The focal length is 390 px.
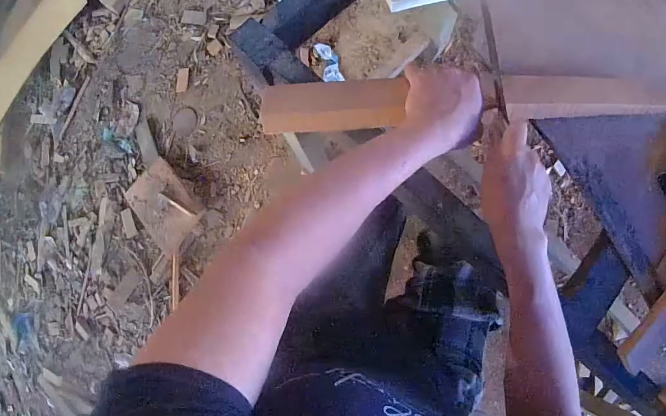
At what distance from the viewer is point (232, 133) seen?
1.182 m

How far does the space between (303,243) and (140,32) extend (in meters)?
1.428

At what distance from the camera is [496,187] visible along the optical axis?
354 millimetres

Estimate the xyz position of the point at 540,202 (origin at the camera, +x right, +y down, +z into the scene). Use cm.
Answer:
(20.1, -0.2, 34.5)

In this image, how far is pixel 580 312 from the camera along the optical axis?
382 mm

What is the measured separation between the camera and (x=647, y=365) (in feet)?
1.097

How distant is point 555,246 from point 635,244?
65.7 cm

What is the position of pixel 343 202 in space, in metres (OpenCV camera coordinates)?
(0.008, -0.004, 0.312)

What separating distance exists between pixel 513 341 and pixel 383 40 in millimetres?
1050

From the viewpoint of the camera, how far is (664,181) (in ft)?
1.230

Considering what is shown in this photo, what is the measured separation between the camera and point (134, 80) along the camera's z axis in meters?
1.250

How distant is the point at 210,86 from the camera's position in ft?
3.998

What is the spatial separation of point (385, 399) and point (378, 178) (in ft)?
0.584

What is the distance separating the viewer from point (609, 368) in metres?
0.368

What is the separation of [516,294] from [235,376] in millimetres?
267

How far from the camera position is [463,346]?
0.510 m

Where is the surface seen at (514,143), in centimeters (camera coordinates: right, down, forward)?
(18.3, -6.3, 36.2)
